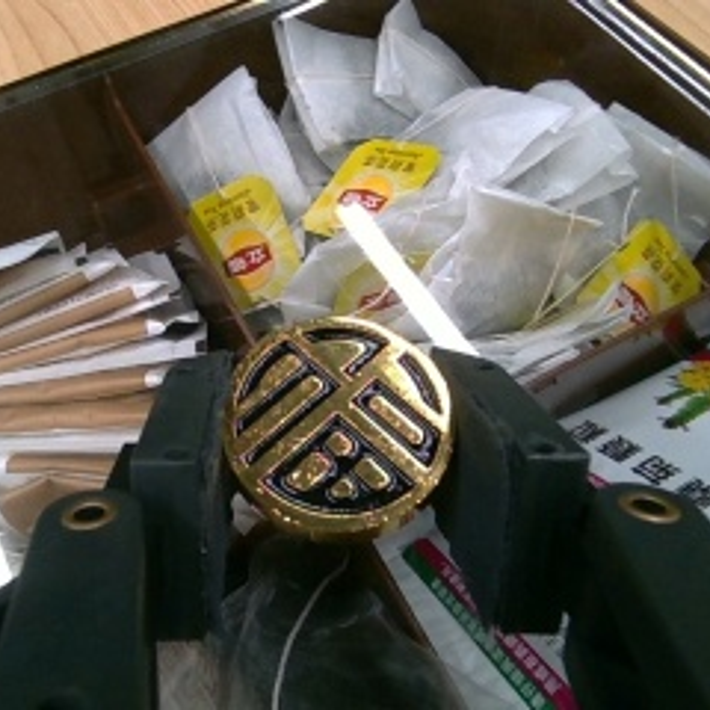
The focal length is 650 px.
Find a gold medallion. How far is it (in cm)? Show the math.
Pixel: (335, 427)
Edge pixels: (229, 427), (451, 427)
Size in the image = 451 - 229 = 222 px
Actual size ~ 2.9 cm
Distance = focal length * actual size / size in the image = 650 * 2.9 / 222 = 8.5 cm
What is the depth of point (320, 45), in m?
0.18
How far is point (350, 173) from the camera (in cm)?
16.8
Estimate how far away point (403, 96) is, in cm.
17.8
